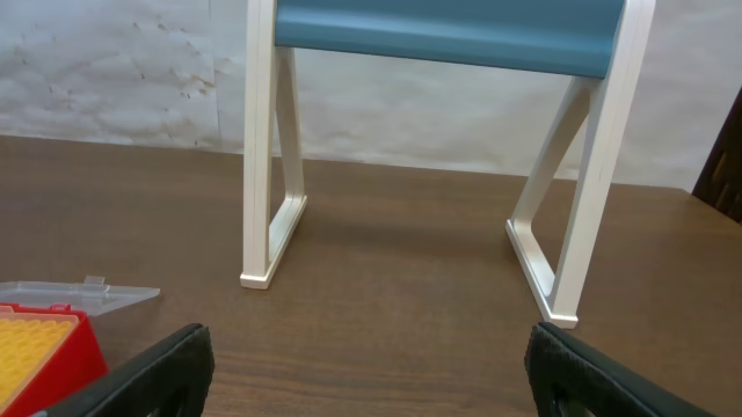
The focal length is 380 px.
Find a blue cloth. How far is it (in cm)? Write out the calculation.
Pixel: (531, 35)
Opposite edges: (276, 38), (613, 38)
Apparent size = 613 − 276 = 337 px
True size ≈ 24.9 cm
Distance from the camera = focal length × true size / apparent size = 380 × 24.9 / 337 = 28.1 cm
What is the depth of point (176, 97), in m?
0.571
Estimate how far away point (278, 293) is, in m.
0.351
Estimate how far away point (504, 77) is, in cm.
55.9
